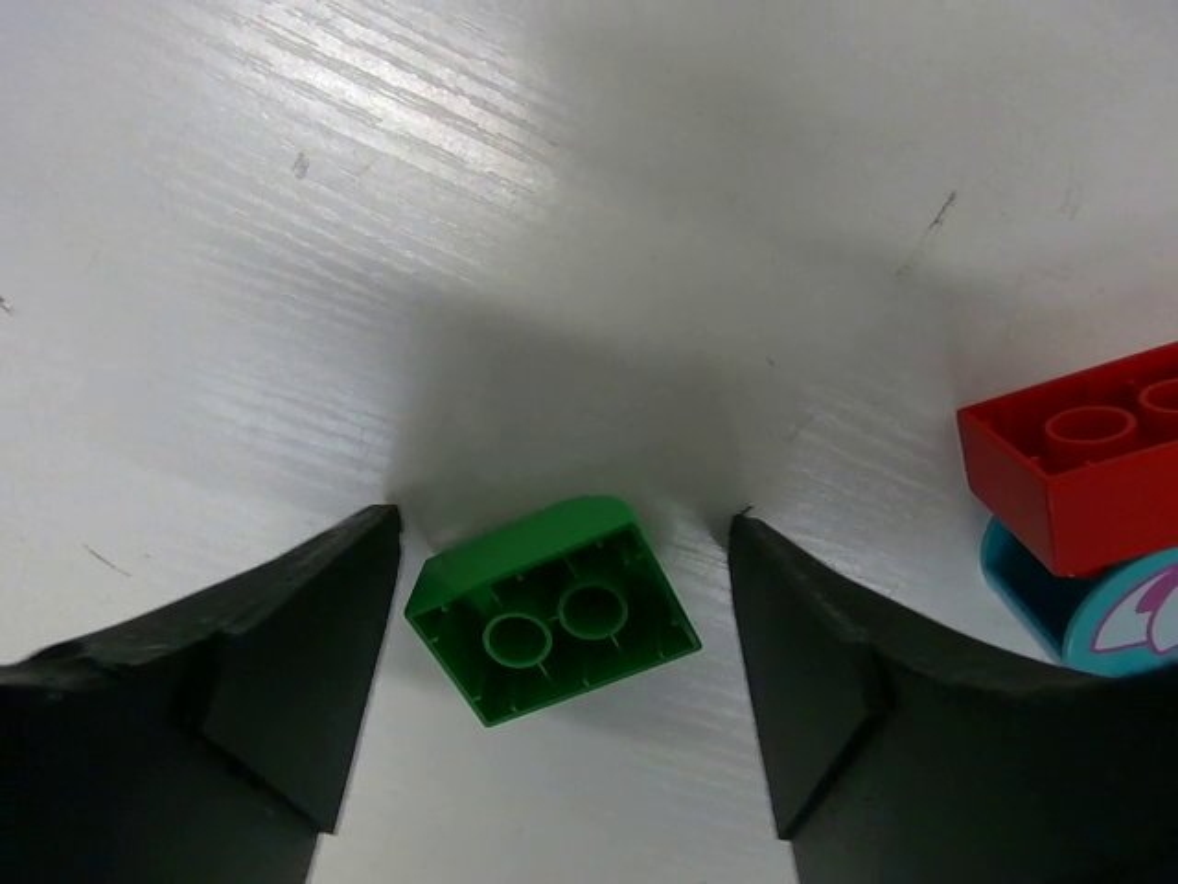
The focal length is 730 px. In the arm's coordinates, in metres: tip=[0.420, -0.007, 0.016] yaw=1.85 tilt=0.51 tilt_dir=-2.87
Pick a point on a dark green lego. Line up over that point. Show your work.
Dark green lego: pixel (554, 606)
Where the gripper would land: (559, 529)
Offset right in the image: about 0.000 m
Offset up in the image: about -0.008 m
Image right, in the arm's axes = (cos(yaw), sin(yaw)) = (cos(1.85), sin(1.85)) = (-0.276, 0.961)
Image up, in the arm's axes = (-sin(yaw), cos(yaw)) = (-0.961, -0.276)
Move = offset right * image right + offset up * image up = 0.000 * (-0.276, 0.961) + (-0.008) * (-0.961, -0.276) = (0.008, 0.002) m
Goal = tip + move = (0.420, -0.007) + (0.008, 0.002) = (0.428, -0.005) m
Length of the move = sqrt(0.008^2 + 0.002^2) = 0.008 m
Already lined up (within 0.02 m)? 0.008 < 0.02, so yes
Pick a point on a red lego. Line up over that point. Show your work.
Red lego: pixel (1070, 455)
Where the gripper would land: (559, 529)
Offset right in the image: about 0.088 m
Offset up in the image: about 0.025 m
Image right, in the arm's axes = (cos(yaw), sin(yaw)) = (cos(1.85), sin(1.85)) = (-0.276, 0.961)
Image up, in the arm's axes = (-sin(yaw), cos(yaw)) = (-0.961, -0.276)
Move = offset right * image right + offset up * image up = 0.088 * (-0.276, 0.961) + 0.025 * (-0.961, -0.276) = (-0.048, 0.078) m
Goal = tip + move = (0.420, -0.007) + (-0.048, 0.078) = (0.372, 0.071) m
Length of the move = sqrt((-0.048)^2 + 0.078^2) = 0.092 m
Already lined up (within 0.02 m)? 0.092 >= 0.02, so no
